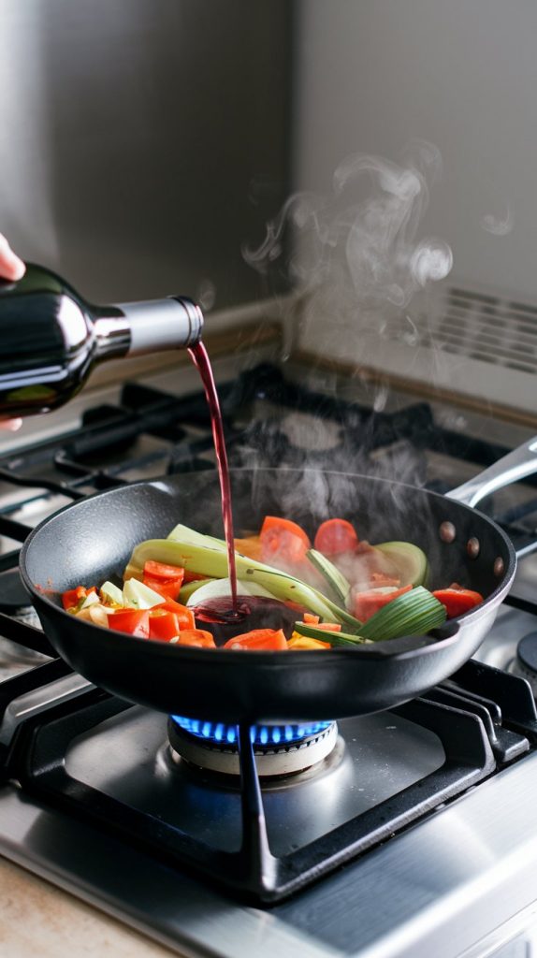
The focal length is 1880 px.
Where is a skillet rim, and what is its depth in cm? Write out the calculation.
Pixel: (298, 654)
Edges: (19, 566), (501, 597)
Apparent span = sqrt((501 - 19)**2 + (597 - 566)**2) = 483 px
Actual span ~ 25.4 cm
Distance = focal length * actual span / apparent span = 1880 * 25.4 / 483 = 98.9 cm
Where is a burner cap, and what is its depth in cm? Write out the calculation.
Pixel: (265, 743)
Edges: (169, 743), (332, 748)
Apparent span = sqrt((332 - 169)**2 + (748 - 743)**2) = 163 px
Actual span ~ 9.5 cm
Distance = focal length * actual span / apparent span = 1880 * 9.5 / 163 = 109.6 cm
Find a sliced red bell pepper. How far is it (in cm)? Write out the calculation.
Pixel: (259, 640)
Edges: (225, 642), (285, 639)
Apparent span = sqrt((285 - 225)**2 + (642 - 639)**2) = 60 px
Actual span ~ 3.5 cm
Distance = focal length * actual span / apparent span = 1880 * 3.5 / 60 = 109.7 cm
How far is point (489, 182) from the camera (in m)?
1.566
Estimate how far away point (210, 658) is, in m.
0.973
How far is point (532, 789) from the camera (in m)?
1.080
